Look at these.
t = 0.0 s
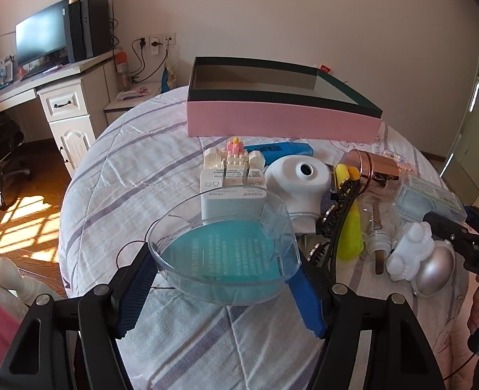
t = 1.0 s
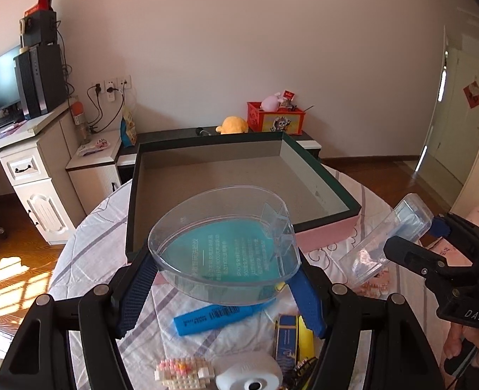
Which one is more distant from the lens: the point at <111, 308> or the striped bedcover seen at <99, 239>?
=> The striped bedcover seen at <99, 239>.
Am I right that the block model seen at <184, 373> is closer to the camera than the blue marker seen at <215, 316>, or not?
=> Yes.
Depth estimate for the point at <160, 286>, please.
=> 21.4cm.
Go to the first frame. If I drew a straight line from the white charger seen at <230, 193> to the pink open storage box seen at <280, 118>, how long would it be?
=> 16.5cm.
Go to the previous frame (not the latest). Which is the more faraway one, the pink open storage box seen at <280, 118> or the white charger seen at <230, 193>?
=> The pink open storage box.
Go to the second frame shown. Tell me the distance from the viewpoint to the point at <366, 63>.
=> 139.3cm.
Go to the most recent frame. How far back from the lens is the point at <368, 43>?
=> 127.2cm.
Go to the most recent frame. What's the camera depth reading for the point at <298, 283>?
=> 9.3cm.
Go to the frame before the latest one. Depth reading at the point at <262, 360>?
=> 9.4cm.
